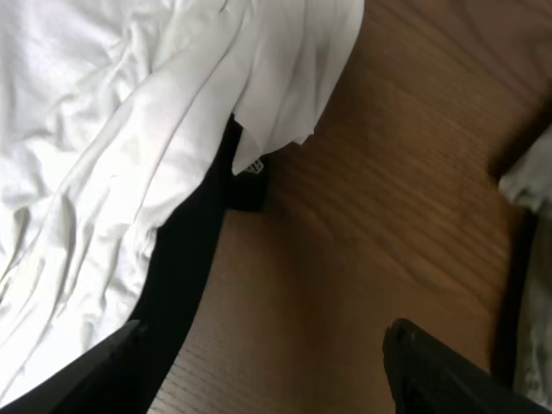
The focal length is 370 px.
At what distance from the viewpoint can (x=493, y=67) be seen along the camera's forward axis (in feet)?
1.116

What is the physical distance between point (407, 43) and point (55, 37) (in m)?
0.275

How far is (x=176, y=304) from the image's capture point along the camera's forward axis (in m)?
0.266

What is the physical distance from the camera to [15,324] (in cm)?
22.9

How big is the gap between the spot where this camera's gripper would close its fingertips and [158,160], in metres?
0.184

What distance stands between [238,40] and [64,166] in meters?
0.148

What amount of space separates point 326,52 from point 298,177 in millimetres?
103

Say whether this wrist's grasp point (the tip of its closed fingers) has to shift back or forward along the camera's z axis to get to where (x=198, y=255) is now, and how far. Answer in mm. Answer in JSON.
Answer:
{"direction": "forward", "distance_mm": 176}

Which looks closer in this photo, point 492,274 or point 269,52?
point 269,52

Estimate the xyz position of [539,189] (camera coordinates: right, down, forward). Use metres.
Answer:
(0.213, -0.014, 0.303)

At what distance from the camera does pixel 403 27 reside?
32.7 centimetres

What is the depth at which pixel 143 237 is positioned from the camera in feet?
0.851

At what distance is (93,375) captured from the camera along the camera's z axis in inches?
2.58

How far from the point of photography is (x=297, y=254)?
29.0cm

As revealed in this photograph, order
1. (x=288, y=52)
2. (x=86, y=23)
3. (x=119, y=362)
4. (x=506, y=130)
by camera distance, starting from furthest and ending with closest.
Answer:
(x=506, y=130) → (x=288, y=52) → (x=86, y=23) → (x=119, y=362)

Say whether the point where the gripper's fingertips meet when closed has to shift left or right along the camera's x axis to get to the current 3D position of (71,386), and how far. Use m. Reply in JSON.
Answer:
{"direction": "left", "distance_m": 0.031}

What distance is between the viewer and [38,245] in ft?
0.742

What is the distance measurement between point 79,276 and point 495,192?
33.8cm

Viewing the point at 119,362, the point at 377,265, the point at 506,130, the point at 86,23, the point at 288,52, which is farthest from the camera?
the point at 506,130

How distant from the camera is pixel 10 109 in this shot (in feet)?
0.753

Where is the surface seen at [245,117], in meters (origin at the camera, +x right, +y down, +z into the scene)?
(-0.022, -0.062, 0.261)

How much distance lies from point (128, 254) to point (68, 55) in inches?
5.43

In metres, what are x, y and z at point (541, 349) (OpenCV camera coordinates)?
(0.215, 0.115, 0.304)

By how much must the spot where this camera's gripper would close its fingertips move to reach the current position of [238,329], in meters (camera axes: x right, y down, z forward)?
(-0.026, 0.057, 0.182)

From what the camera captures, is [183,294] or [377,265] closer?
[183,294]

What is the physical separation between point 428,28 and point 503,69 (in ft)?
0.263

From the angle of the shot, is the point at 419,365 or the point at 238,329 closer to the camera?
the point at 419,365
